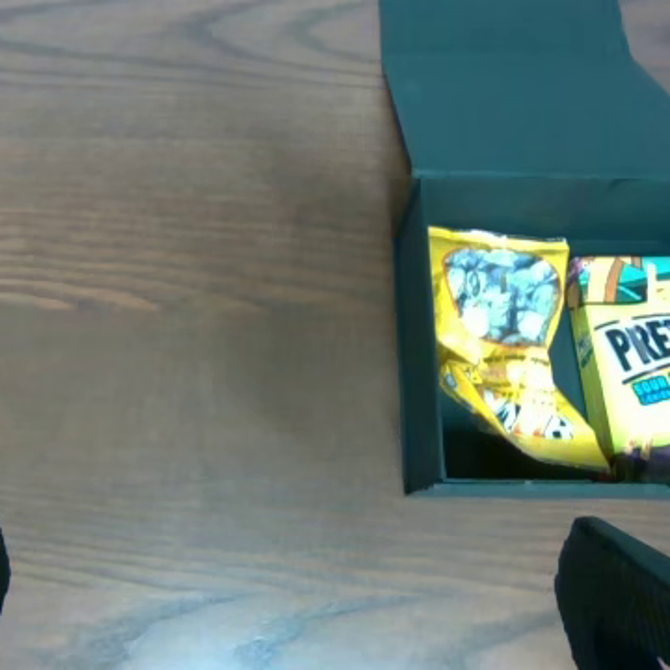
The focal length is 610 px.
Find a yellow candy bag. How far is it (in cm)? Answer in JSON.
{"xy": [497, 272], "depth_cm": 38.5}
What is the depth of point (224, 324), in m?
0.416
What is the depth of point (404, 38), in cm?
49.2
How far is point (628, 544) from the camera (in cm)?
8.1
